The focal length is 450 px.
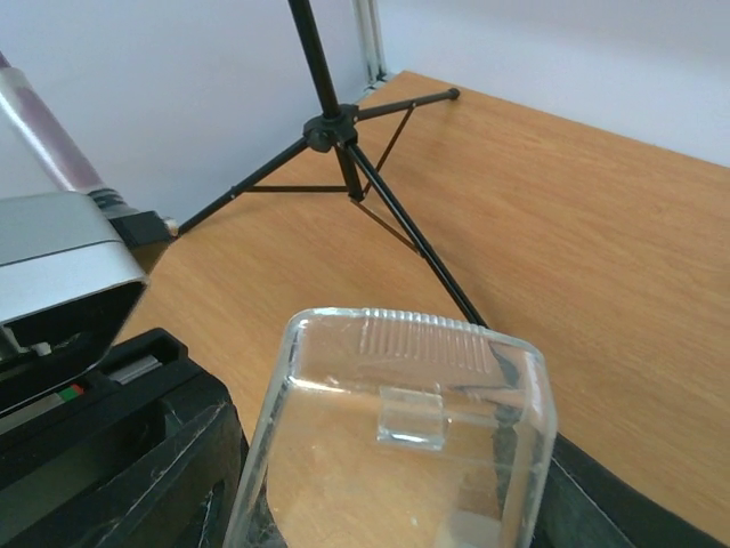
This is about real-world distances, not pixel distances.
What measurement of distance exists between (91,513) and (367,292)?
47.5 centimetres

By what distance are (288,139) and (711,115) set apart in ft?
1.987

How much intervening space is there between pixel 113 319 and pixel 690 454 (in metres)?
0.448

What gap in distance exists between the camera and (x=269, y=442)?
0.228 feet

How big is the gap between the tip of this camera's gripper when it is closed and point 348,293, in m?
0.436

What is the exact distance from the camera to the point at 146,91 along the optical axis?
578mm

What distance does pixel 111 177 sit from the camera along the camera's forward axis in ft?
1.956

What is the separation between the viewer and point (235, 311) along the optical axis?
1.786 ft

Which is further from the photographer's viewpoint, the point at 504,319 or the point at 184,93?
the point at 184,93

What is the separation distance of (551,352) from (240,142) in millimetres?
552

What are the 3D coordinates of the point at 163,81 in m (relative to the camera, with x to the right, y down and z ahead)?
(-0.262, -0.249, 0.588)

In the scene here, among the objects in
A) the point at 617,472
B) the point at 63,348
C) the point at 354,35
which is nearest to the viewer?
the point at 63,348

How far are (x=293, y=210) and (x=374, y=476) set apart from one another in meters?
0.591

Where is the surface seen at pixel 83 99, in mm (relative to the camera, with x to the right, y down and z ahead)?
(-332, -204, 530)

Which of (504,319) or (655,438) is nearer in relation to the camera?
(655,438)

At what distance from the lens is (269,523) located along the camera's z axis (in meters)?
0.070

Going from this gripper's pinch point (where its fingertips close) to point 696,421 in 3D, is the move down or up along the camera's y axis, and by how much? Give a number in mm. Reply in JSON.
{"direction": "down", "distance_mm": 97}

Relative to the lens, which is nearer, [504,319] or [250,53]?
[504,319]

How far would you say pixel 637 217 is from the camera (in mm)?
527

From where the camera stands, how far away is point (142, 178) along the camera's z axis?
0.628 m

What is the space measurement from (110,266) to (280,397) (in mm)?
45

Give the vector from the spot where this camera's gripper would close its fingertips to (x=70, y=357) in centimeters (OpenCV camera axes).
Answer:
(-7.1, -1.3, 1.2)

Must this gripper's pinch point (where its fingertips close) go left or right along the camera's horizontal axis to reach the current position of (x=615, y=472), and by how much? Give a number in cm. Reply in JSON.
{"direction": "right", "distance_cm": 21.1}

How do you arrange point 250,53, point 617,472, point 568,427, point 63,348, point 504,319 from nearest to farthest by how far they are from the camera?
1. point 63,348
2. point 617,472
3. point 568,427
4. point 504,319
5. point 250,53

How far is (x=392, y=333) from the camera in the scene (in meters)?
0.073

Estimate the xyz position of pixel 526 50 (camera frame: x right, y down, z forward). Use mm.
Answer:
(234, -312, 632)

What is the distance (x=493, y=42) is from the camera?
25.95 inches
